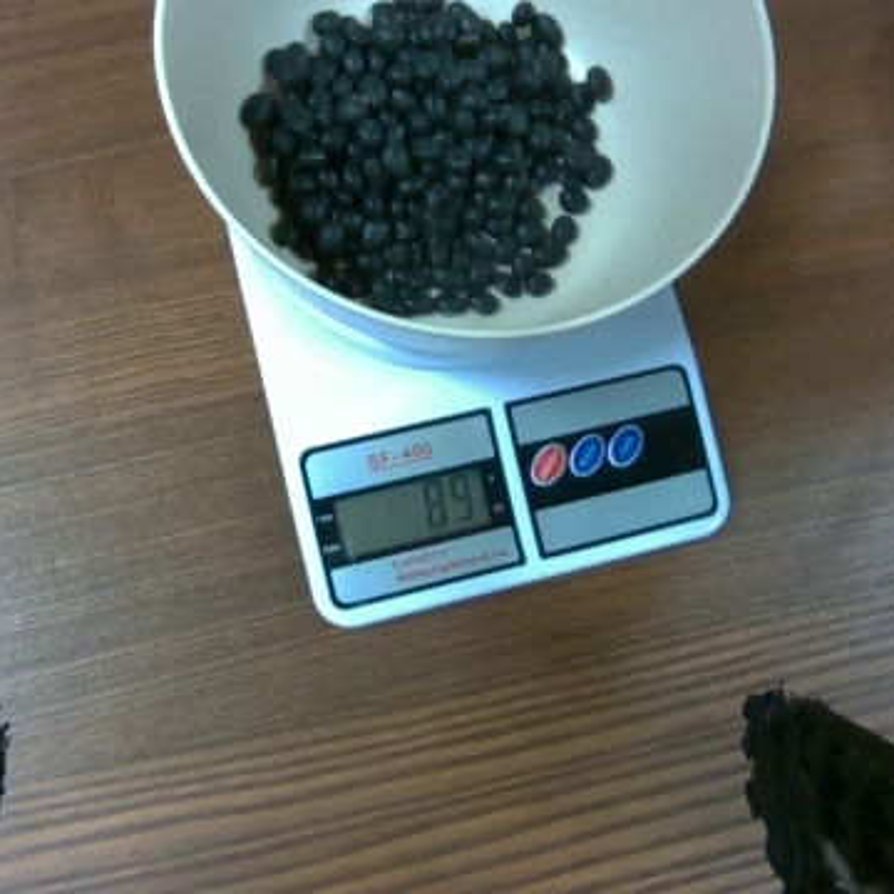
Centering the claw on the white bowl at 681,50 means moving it 9 centimeters to the right and 7 centimeters up.
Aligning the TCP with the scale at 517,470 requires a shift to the right.
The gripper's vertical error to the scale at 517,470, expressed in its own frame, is 6 centimeters down.
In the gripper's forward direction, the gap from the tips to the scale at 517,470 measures 18 centimeters.
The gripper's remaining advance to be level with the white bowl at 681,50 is 21 centimeters.
